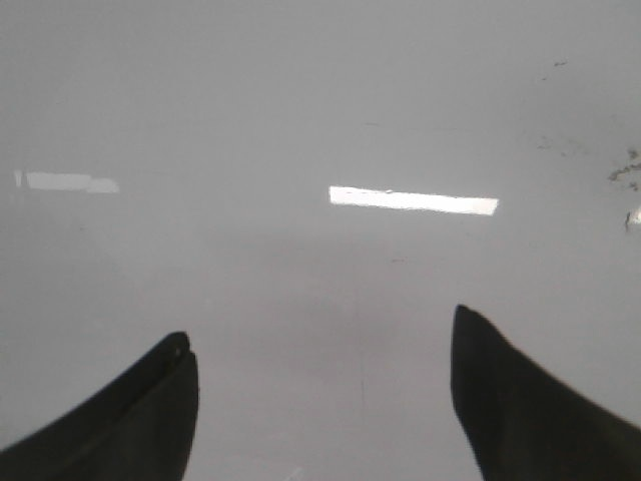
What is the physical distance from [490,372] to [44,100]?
15.99 inches

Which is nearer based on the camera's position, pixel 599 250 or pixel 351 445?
pixel 599 250

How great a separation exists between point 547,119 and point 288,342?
246mm

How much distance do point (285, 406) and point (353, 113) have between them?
226 mm

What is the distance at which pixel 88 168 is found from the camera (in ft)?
1.274

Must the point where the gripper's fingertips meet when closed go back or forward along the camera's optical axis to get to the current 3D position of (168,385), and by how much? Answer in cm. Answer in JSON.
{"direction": "back", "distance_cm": 1.9}

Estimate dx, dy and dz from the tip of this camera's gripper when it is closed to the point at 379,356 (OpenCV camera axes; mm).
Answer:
(43, 62, 250)

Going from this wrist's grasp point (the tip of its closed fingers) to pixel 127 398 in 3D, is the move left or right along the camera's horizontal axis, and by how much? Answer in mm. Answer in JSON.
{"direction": "left", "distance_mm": 35}

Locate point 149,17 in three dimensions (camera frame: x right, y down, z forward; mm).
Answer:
(-129, -163, 383)

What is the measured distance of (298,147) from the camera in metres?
0.371

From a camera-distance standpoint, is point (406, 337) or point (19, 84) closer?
point (406, 337)

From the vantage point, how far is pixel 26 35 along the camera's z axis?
0.392m

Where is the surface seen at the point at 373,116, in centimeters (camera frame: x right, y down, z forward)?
(4.1, -8.3, 36.5)

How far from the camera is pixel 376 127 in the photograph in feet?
1.196

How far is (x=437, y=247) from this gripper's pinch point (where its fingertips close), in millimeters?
259

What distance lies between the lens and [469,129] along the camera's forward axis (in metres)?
0.357

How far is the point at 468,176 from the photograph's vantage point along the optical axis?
35.7 centimetres

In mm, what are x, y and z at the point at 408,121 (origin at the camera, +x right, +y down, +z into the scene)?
(67, -78, 362)

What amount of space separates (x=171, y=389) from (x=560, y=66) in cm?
35.2

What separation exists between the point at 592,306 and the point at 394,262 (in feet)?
0.461

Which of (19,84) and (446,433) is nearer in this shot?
(446,433)

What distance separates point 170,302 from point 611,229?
32.6 centimetres

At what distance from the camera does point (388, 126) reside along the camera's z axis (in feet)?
1.193

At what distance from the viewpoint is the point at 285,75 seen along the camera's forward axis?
372 millimetres

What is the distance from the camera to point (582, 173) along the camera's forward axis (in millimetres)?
349
